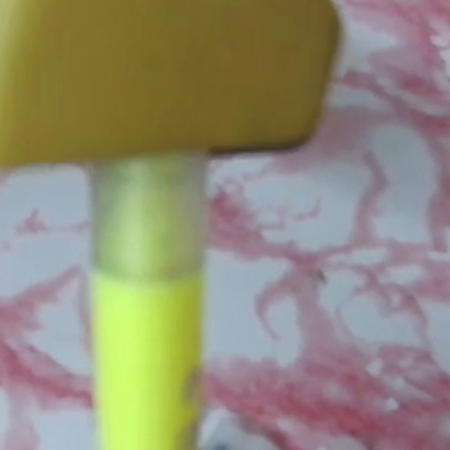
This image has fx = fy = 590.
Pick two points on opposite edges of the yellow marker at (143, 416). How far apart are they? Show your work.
Real span ≈ 1.4 cm
Endpoints: (98, 416), (198, 416)
Span in the image = 198 - 98 = 100 px
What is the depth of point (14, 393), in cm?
29.7
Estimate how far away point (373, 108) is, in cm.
32.0
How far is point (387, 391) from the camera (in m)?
0.24
